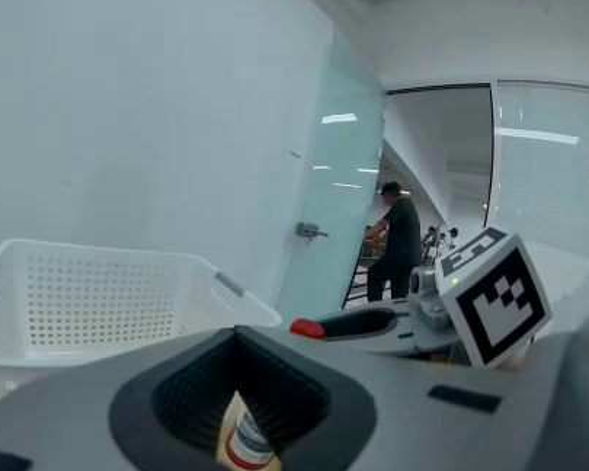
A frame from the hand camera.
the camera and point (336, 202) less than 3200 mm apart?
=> yes
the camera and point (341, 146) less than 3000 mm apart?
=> yes
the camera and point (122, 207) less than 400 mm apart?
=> no
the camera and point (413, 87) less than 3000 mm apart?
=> yes
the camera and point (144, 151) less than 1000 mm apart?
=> yes
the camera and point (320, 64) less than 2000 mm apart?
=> yes
